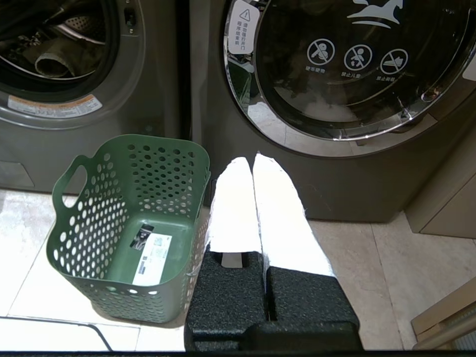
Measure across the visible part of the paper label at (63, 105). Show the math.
True size ≈ 24.4 cm
Edges: (8, 107), (102, 105)
Size in pixels = √((102 - 8)² + (107 - 105)²) = 94 px
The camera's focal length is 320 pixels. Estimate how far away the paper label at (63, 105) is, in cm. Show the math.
Distance = focal length × true size / size in pixels = 320 × 24.4 / 94 = 83.1 cm
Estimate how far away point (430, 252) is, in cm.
100.3
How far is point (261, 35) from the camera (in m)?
0.618
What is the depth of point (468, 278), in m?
0.962
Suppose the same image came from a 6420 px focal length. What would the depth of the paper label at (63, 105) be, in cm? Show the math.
Distance = focal length × true size / size in pixels = 6420 × 24.4 / 94 = 1666.5 cm
